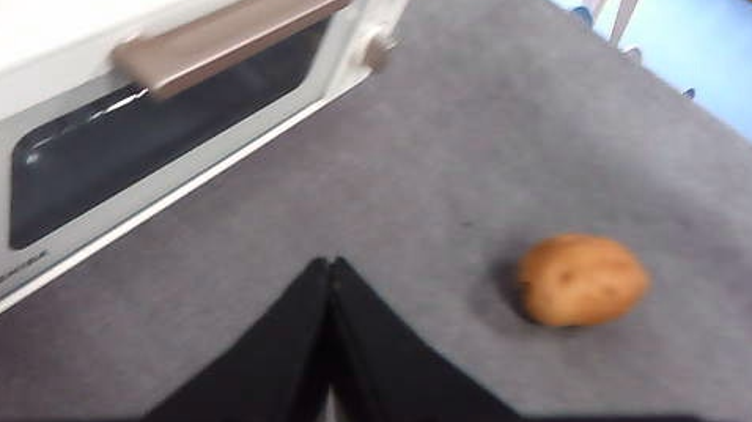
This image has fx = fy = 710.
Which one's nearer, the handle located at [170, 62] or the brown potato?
The handle.
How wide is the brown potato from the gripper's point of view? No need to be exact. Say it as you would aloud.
Six centimetres.
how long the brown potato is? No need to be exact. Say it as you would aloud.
Nine centimetres.
